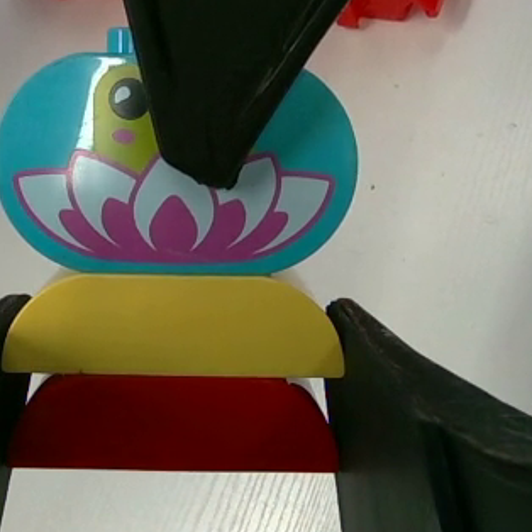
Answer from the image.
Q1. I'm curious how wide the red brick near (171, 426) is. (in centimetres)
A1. 1.7 centimetres.

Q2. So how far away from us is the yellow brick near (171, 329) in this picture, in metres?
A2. 0.117 metres.

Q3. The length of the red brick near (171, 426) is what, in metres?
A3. 0.056 metres.

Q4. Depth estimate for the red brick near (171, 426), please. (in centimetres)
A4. 12.0 centimetres.

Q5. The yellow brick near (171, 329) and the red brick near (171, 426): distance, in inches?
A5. 0.7 inches.

